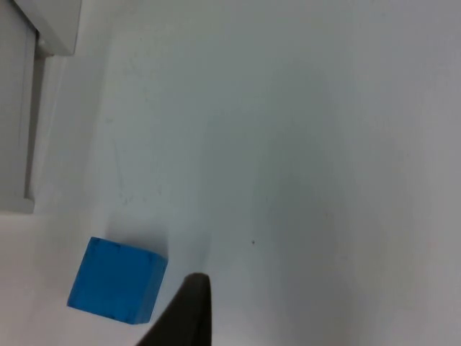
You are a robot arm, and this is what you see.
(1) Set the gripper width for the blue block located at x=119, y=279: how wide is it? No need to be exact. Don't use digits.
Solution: Six centimetres
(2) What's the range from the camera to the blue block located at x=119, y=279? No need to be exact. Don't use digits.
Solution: Thirty centimetres
